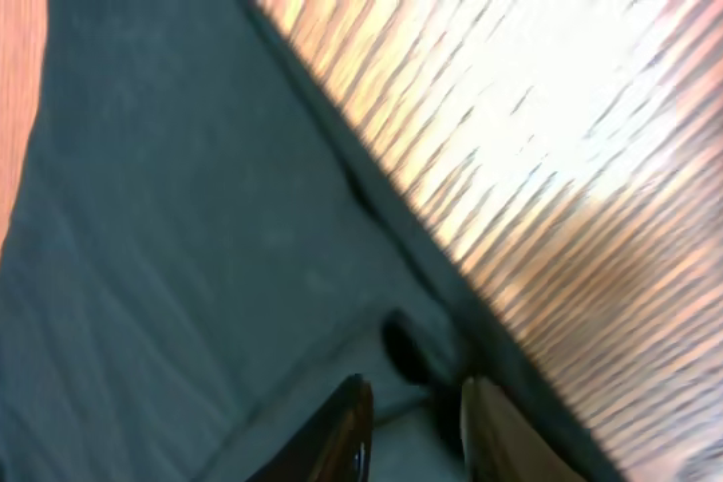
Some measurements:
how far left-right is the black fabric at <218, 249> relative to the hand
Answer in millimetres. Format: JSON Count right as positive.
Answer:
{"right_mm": -80}
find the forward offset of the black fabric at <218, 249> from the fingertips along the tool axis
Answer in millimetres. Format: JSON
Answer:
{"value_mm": 86}
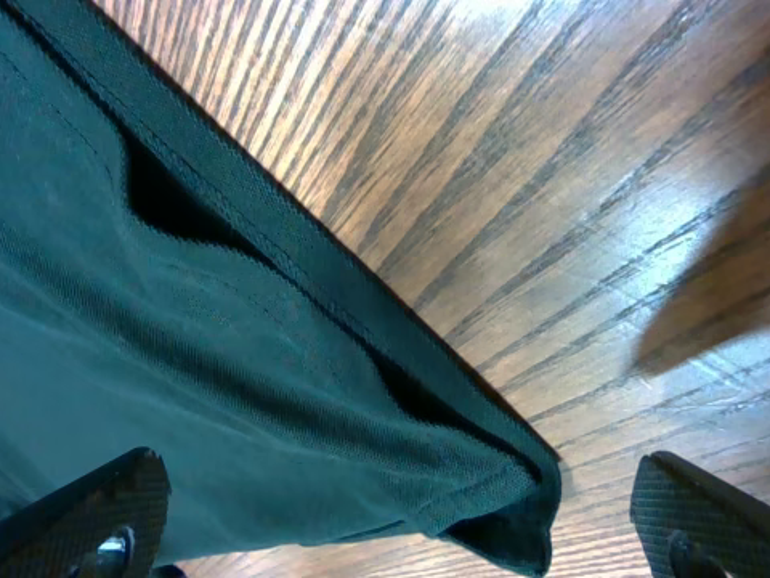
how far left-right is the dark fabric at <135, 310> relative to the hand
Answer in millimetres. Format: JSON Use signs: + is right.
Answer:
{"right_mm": -82}
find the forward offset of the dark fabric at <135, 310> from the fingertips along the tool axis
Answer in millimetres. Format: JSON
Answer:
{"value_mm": 71}
